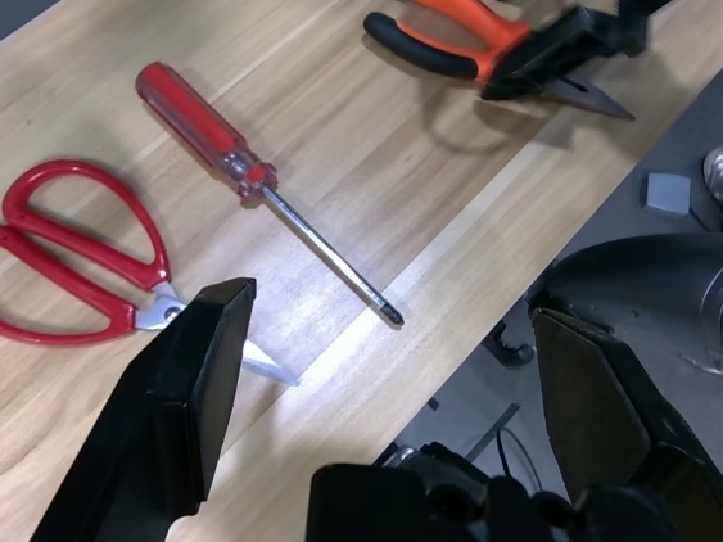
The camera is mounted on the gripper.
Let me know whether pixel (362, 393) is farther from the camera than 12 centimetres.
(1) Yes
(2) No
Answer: (1)
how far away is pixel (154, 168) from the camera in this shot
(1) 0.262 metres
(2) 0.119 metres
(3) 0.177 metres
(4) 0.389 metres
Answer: (1)
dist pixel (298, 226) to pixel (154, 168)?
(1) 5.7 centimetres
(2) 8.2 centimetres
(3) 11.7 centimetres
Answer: (2)
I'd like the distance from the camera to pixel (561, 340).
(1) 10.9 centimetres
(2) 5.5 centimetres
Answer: (1)
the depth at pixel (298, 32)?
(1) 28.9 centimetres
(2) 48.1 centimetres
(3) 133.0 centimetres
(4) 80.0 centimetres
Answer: (1)
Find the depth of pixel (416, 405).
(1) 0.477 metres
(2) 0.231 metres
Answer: (2)
